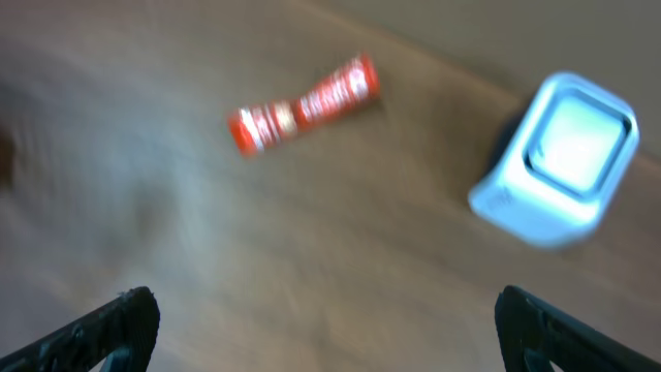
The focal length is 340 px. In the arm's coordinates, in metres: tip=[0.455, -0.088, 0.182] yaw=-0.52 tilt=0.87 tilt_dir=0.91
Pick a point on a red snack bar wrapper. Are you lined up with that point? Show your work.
Red snack bar wrapper: at (270, 123)
Spot straight below the gripper: (291, 319)
Offset right in the image ≈ -0.031 m
Offset up in the image ≈ 0.178 m
Image right, in the arm's axes = (cos(yaw), sin(yaw)) = (cos(-0.52), sin(-0.52)) = (0.868, -0.497)
Image up, in the arm's axes = (-sin(yaw), cos(yaw)) = (0.497, 0.868)
Move = offset right × image right + offset up × image up = -0.031 × (0.868, -0.497) + 0.178 × (0.497, 0.868) = (0.062, 0.170) m
Goal = tip + move = (0.455, -0.088) + (0.062, 0.170) = (0.517, 0.082) m
Distance to move = √(0.062² + 0.170²) = 0.181 m
Lined up (within 0.02 m)? 0.181 ≥ 0.02, so no
